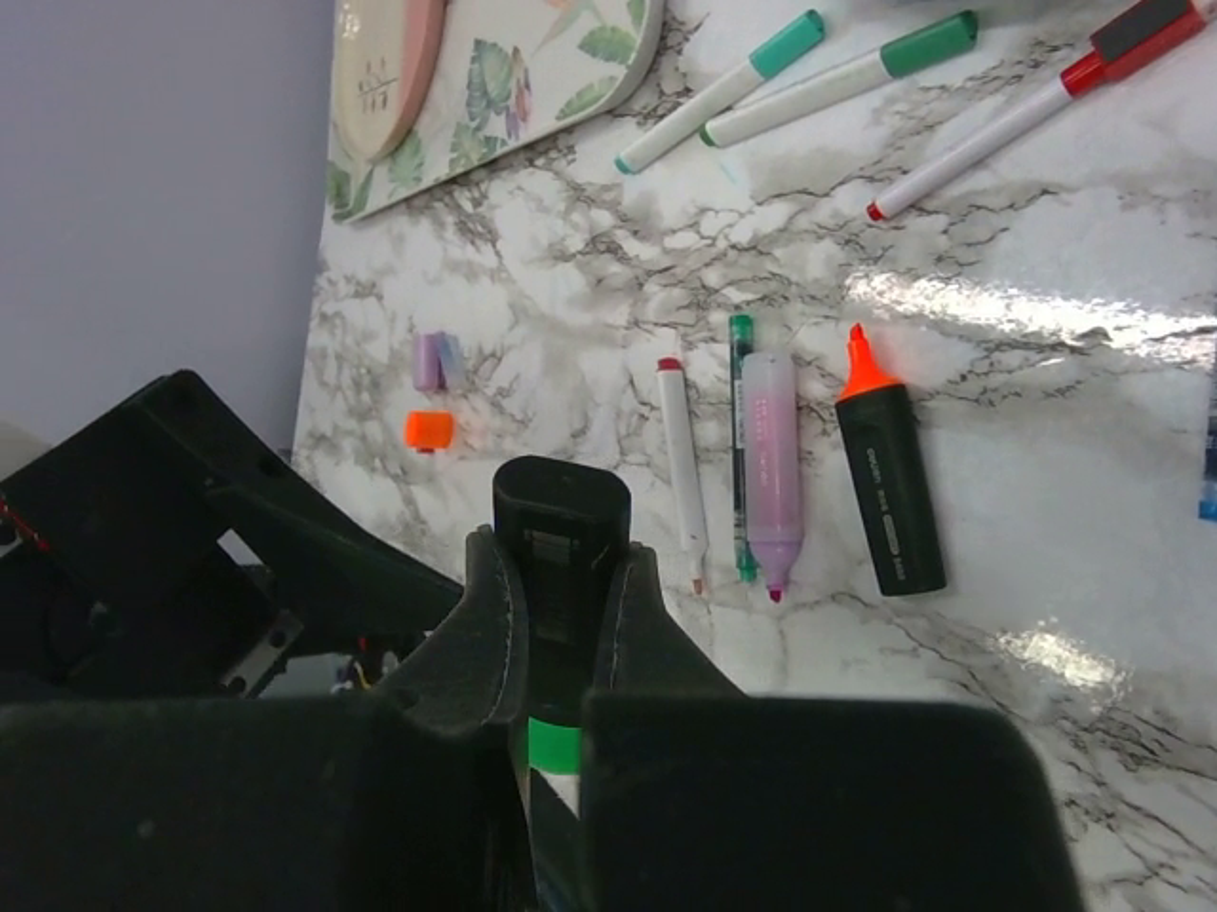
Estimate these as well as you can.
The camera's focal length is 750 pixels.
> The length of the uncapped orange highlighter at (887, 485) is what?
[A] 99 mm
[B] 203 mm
[A] 99 mm
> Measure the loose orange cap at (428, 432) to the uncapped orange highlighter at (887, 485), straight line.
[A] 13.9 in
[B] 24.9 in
[A] 13.9 in
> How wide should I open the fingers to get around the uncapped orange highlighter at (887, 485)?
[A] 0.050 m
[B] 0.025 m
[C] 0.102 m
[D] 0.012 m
[B] 0.025 m
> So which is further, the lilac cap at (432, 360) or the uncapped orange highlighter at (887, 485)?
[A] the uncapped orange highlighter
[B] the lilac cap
[B] the lilac cap
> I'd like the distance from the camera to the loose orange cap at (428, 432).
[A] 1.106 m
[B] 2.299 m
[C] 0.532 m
[C] 0.532 m
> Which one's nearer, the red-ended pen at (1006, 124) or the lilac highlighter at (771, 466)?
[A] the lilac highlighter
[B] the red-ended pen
[B] the red-ended pen
